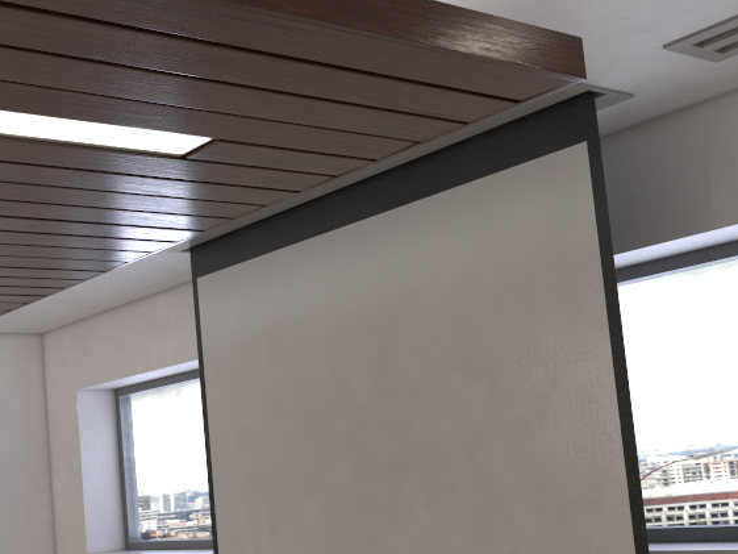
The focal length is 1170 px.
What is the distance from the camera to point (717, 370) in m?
5.77

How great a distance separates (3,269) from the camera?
5231 millimetres

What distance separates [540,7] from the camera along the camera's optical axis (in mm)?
4095

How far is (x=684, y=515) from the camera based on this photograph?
19.2 feet

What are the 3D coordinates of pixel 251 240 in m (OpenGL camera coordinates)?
(-0.70, 0.22, -6.97)

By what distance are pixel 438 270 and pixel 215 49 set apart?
2.99m

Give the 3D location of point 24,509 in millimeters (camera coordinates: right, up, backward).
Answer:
(-3049, -2057, -10093)

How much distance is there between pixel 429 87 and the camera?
3.35m

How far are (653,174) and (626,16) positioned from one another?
1.46 metres

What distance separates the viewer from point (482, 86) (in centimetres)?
339

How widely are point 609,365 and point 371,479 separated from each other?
165 cm

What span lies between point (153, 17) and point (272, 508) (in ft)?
14.7

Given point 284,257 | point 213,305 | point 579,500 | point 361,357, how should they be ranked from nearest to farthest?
point 579,500 → point 361,357 → point 284,257 → point 213,305

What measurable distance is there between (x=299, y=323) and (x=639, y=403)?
75.0 inches

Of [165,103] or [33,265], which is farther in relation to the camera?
[33,265]

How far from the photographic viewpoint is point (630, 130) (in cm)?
571

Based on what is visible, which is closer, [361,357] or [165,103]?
[165,103]

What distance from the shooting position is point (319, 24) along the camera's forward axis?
281 cm

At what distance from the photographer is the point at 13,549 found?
32.7 ft

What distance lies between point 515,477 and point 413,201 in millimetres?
1481

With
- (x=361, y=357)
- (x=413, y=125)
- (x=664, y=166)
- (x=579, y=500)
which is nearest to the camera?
(x=413, y=125)

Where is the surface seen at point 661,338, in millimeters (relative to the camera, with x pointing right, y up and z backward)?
(1487, -319, -6022)
